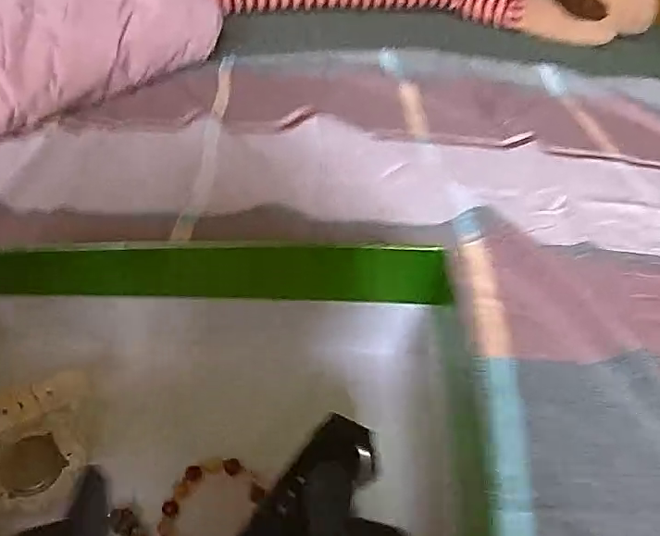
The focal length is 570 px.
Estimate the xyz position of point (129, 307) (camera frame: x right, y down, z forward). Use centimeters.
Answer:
(-10.6, 2.0, 28.8)

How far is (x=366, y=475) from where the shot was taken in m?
0.229

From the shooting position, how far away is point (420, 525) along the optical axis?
22.8 cm

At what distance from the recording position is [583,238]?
400 millimetres

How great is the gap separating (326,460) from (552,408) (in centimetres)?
13.7

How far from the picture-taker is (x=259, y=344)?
29.7 cm

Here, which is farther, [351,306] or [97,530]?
[351,306]

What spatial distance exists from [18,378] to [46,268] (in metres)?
0.070

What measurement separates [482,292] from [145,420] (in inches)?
8.41

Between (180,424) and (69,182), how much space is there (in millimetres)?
290

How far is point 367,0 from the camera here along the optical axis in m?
0.892

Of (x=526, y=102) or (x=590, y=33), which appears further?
(x=590, y=33)

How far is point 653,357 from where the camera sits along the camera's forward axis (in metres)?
0.307

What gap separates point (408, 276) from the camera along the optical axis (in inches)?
10.85

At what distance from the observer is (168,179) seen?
1.496 ft

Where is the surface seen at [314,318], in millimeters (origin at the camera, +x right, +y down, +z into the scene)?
(-8, 26, 291)

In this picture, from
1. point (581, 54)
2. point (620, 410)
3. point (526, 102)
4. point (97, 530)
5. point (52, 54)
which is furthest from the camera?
point (581, 54)

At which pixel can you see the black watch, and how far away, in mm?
[286, 520], 200 mm
